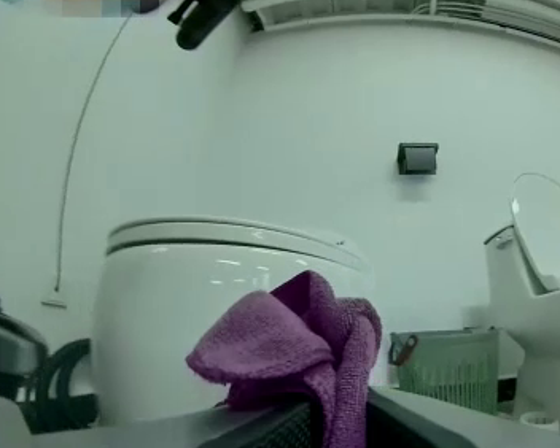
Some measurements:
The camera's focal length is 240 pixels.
Query: Find the distance between the surface at (x=250, y=378) and the surface at (x=559, y=274). Report lengths in centimeters.
Result: approximately 73.8 cm
Query: What's the distance to the surface at (x=398, y=175) from the camera position? Report lengths in centimeters.
Result: approximately 101.6 cm
Query: What is the Euclidean distance between the surface at (x=419, y=270) and the surface at (x=398, y=175)? Report lengths in centimeters.
Result: approximately 45.6 cm
Query: Of the two, the surface at (x=454, y=215) and the surface at (x=250, y=378), which is closest to the camera?
Result: the surface at (x=250, y=378)
Query: Depth ordering question: the surface at (x=559, y=274) in front of the surface at (x=419, y=270) relative to the camera? True or false?
Result: true
Query: Need depth of the surface at (x=439, y=337) from the camera. Report lengths in centimeters.
Result: approximately 45.5 cm
